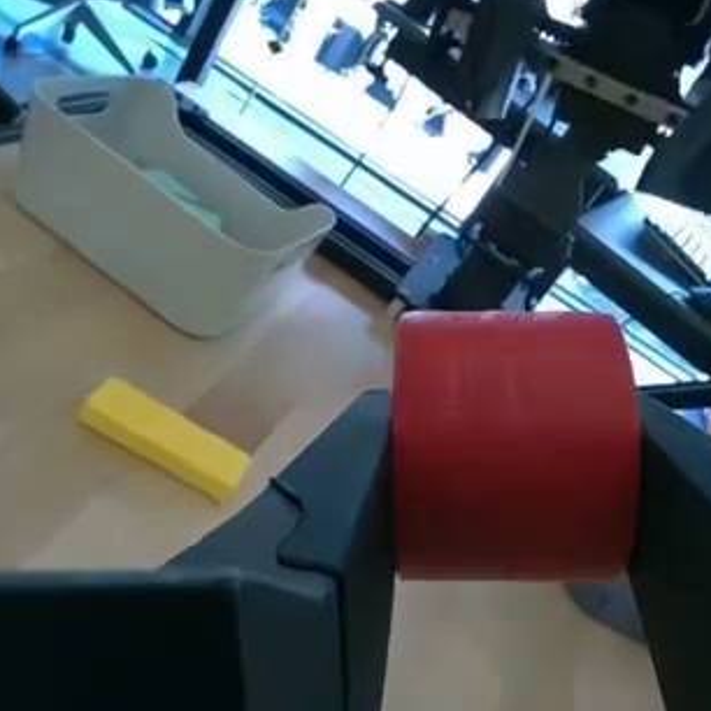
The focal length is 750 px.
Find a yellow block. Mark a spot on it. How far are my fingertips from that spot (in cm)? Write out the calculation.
Where the fingertips would meet: pixel (501, 434), depth ≈ 11.0 cm
Yellow block: pixel (124, 412), depth ≈ 40.6 cm
Ahead = object depth - fingertip depth = 40.6 - 11.0 = 29.6 cm
Right of the fingertips ≈ -17.7 cm
Down from the fingertips ≈ 4.0 cm
Distance = sqrt(ahead^2 + right^2 + down^2) = sqrt(29.6^2 + (-17.7)^2 + 4.0^2) = 34.7 cm
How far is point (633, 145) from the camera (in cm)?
40.1
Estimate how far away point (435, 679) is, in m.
0.40
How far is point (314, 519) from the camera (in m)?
0.07
